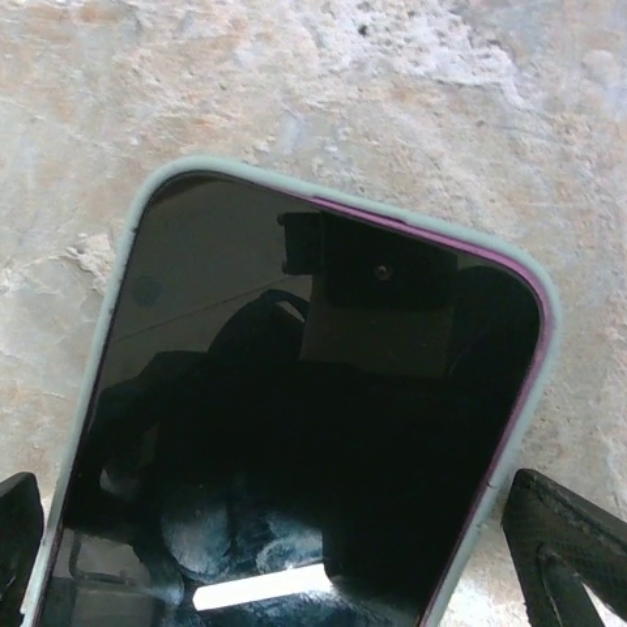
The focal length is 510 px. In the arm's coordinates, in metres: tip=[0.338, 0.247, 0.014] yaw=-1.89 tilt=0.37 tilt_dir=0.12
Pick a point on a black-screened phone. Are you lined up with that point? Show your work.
Black-screened phone: at (299, 431)
Going straight down, the gripper lands at: (276, 500)
Gap right in the picture ≈ 0.005 m
Gap up in the picture ≈ 0.014 m
Picture right, in the arm's axes = (cos(yaw), sin(yaw)) = (cos(-1.89), sin(-1.89)) = (-0.314, -0.949)
Picture up, in the arm's axes = (-sin(yaw), cos(yaw)) = (0.949, -0.314)
Move = gap right × picture right + gap up × picture up = 0.005 × (-0.314, -0.949) + 0.014 × (0.949, -0.314) = (0.012, -0.009) m
Goal = tip + move = (0.338, 0.247) + (0.012, -0.009) = (0.350, 0.238) m
Length of the move = √(0.012² + (-0.009)²) = 0.015 m
Lined up (within 0.02 m)? 0.015 < 0.02, so yes
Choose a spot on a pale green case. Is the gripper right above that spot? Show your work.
Pale green case: at (555, 311)
Going straight down, the gripper lands at: (276, 500)
Gap right in the picture ≈ 0.049 m
Gap up in the picture ≈ 0.035 m
Picture right, in the arm's axes = (cos(yaw), sin(yaw)) = (cos(-1.89), sin(-1.89)) = (-0.314, -0.949)
Picture up, in the arm's axes = (-sin(yaw), cos(yaw)) = (0.949, -0.314)
Move = gap right × picture right + gap up × picture up = 0.049 × (-0.314, -0.949) + 0.035 × (0.949, -0.314) = (0.018, -0.057) m
Goal = tip + move = (0.338, 0.247) + (0.018, -0.057) = (0.356, 0.190) m
Length of the move = √(0.018² + (-0.057)²) = 0.060 m
Lined up (within 0.02 m)? 0.060 ≥ 0.02, so no
